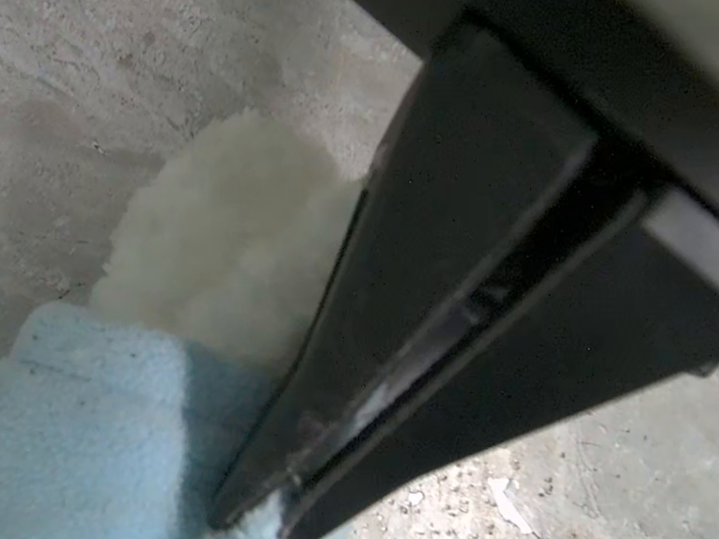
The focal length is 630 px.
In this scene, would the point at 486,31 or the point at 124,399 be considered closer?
the point at 486,31

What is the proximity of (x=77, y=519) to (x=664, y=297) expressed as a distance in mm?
91

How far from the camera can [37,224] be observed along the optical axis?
0.750 ft

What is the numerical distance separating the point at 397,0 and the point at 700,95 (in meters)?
0.035

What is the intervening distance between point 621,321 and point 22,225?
0.710ft

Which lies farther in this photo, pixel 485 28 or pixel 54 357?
pixel 54 357

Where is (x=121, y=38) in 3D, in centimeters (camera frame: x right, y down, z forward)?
(-9.9, -8.9, 25.9)

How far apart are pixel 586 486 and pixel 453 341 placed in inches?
7.66

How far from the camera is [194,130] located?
0.256 metres

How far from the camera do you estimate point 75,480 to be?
10.2 cm

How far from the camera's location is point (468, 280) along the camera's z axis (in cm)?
8.2

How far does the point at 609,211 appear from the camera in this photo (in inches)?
3.19

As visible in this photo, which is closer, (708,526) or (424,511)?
(424,511)

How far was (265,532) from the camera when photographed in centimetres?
9.8

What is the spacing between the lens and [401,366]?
9.0cm

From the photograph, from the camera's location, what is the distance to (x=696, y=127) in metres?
0.079

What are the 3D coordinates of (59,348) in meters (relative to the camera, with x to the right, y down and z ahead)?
(-0.059, 0.014, 0.114)
